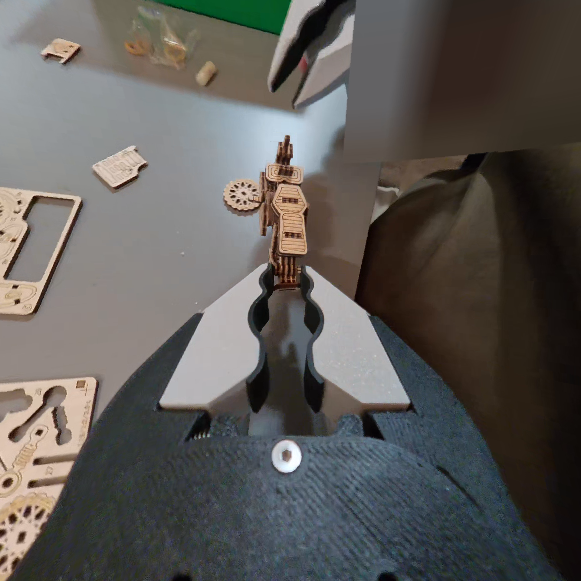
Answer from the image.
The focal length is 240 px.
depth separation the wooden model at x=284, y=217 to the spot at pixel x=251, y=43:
0.156 m
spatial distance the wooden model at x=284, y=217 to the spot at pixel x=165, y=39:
0.277 m
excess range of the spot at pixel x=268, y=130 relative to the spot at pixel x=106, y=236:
0.062 m
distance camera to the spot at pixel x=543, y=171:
0.142 m
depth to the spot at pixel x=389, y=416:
0.062 m
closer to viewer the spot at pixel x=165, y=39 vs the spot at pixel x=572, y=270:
The spot at pixel x=572, y=270
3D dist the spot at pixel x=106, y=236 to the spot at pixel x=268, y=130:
0.174 m
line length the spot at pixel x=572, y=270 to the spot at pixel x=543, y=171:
0.064 m
